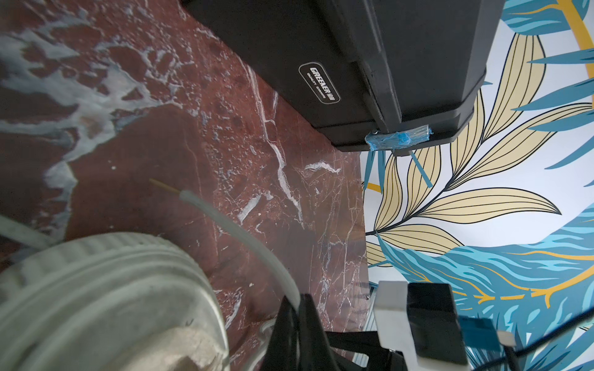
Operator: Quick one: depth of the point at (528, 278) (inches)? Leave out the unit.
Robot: 16.4
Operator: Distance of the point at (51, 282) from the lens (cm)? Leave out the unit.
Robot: 6.6
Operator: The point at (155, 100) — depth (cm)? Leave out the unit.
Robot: 12.8
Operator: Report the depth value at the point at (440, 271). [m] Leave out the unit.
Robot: 0.504
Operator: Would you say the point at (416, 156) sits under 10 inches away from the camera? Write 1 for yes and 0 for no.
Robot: 0
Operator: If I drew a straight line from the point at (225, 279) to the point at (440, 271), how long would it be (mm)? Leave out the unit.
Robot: 542
